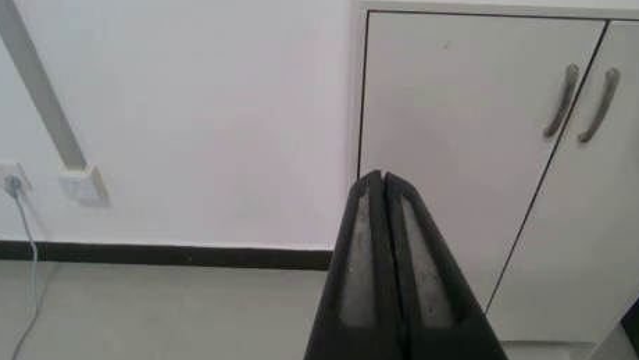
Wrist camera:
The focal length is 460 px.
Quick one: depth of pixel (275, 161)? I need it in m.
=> 0.911 m.
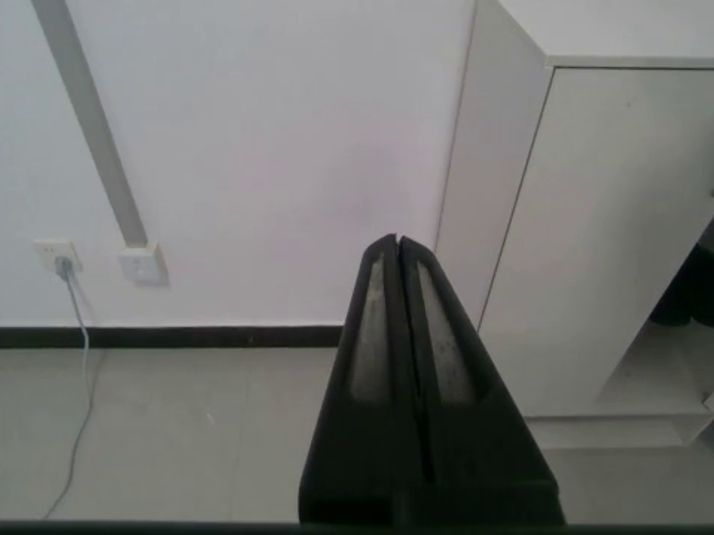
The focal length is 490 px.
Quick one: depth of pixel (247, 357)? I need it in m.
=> 1.063 m.
